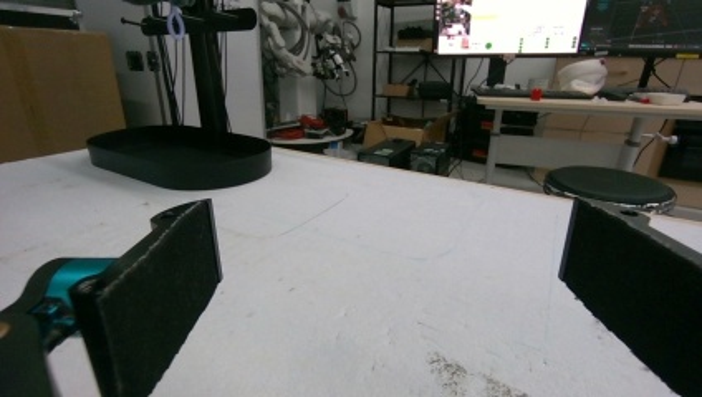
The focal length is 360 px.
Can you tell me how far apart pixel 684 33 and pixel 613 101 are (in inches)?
13.63

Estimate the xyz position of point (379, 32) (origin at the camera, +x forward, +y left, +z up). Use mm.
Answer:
(3147, -254, 1453)

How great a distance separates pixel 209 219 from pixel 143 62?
7.668 feet

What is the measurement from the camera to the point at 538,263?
0.877ft

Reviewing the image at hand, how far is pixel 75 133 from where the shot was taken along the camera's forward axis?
5.053 ft

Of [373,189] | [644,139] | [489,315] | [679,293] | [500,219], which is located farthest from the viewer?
[644,139]

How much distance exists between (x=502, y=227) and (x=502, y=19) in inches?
59.76

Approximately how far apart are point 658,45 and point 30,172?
6.387 ft

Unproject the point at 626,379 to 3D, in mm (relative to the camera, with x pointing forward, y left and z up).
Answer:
(171, -132, -87)

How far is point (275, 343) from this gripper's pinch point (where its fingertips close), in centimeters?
11.8

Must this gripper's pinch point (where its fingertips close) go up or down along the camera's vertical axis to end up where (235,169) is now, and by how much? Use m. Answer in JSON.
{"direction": "up", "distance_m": 0.039}

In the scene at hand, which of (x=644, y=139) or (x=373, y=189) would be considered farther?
(x=644, y=139)

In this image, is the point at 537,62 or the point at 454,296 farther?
the point at 537,62

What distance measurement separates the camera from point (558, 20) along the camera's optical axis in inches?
57.32

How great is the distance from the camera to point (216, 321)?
0.678 ft

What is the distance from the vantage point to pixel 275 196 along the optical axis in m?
0.39

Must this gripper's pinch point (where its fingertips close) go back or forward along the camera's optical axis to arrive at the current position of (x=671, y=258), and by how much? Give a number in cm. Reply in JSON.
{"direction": "back", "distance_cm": 5.1}

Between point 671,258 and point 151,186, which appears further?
point 151,186

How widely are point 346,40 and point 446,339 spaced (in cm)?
325.3

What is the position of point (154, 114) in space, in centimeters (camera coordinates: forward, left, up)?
(209.2, 114.6, 48.5)

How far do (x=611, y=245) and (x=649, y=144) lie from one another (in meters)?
2.53

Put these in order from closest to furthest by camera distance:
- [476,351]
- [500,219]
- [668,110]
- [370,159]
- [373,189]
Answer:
[476,351] < [500,219] < [373,189] < [668,110] < [370,159]

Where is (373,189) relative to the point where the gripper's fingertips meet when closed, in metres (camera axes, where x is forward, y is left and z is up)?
(0.300, -0.017, 0.016)

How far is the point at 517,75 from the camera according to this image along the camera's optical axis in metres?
2.83

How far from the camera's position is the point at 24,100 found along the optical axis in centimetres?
136.2

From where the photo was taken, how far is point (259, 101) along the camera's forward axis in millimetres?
2460

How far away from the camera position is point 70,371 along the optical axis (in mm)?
174
